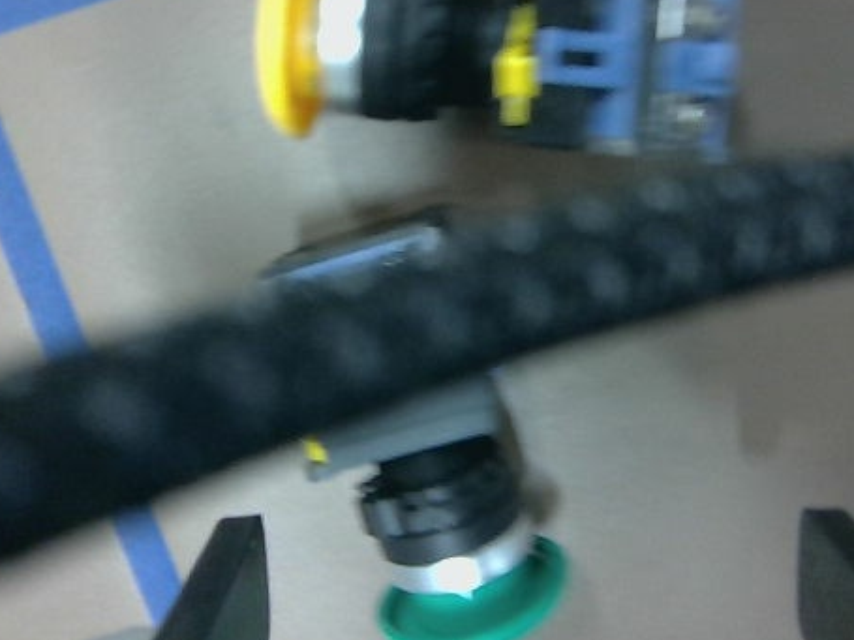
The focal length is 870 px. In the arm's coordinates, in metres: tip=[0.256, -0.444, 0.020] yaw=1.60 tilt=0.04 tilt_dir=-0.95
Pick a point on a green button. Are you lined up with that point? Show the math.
Green button: pixel (464, 594)
Where the gripper would land: (523, 513)
Error right in the image ≈ -0.011 m
Error up in the image ≈ -0.017 m
Image right, in the arm's axes = (cos(yaw), sin(yaw)) = (cos(1.60), sin(1.60)) = (-0.029, 1.000)
Image up, in the arm's axes = (-sin(yaw), cos(yaw)) = (-1.000, -0.029)
Move = error right × image right + error up × image up = -0.011 × (-0.029, 1.000) + (-0.017) × (-1.000, -0.029) = (0.017, -0.011) m
Goal = tip + move = (0.256, -0.444) + (0.017, -0.011) = (0.273, -0.455) m
Length of the move = √(0.017² + (-0.011)²) = 0.02025 m
Lined up (within 0.02 m)? 0.02025 ≥ 0.02, so no
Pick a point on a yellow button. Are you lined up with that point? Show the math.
Yellow button: pixel (303, 32)
Where the gripper would land: (523, 513)
Error right in the image ≈ -0.036 m
Error up in the image ≈ 0.091 m
Image right, in the arm's axes = (cos(yaw), sin(yaw)) = (cos(1.60), sin(1.60)) = (-0.029, 1.000)
Image up, in the arm's axes = (-sin(yaw), cos(yaw)) = (-1.000, -0.029)
Move = error right × image right + error up × image up = -0.036 × (-0.029, 1.000) + 0.091 × (-1.000, -0.029) = (-0.090, -0.039) m
Goal = tip + move = (0.256, -0.444) + (-0.090, -0.039) = (0.166, -0.483) m
Length of the move = √((-0.090)² + (-0.039)²) = 0.098 m
Lined up (within 0.02 m)? 0.098 ≥ 0.02, so no
